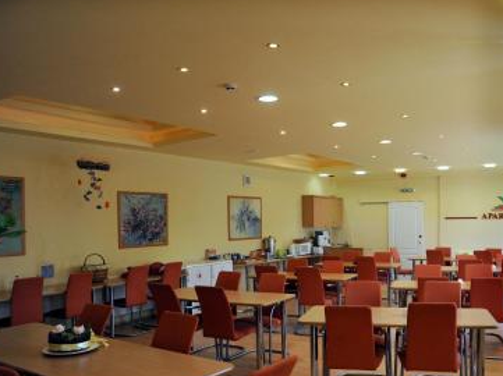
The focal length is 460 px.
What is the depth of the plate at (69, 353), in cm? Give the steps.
Edges: (42, 353), (101, 345)
True size ~ 37.4 cm
Size in pixels = sqrt((101 - 42)**2 + (353 - 345)**2) = 60 px
Depth = focal length * true size / size in pixels = 460 * 37.4 / 60 = 286.7 cm
